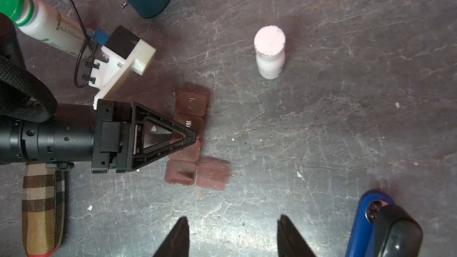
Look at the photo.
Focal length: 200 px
Q: Suppose this picture is shown in an ordinary, unmirrored preview. Does the round white lid located at column 270, row 39 appear on the right or left side of the small white bottle located at column 37, row 19?
A. right
B. left
A: A
Q: In a pixel editor, which arrow, right or left, would you hold to drag a marker placed on the round white lid located at column 270, row 39 over to the small white bottle located at column 37, row 19?
A. left
B. right
A: A
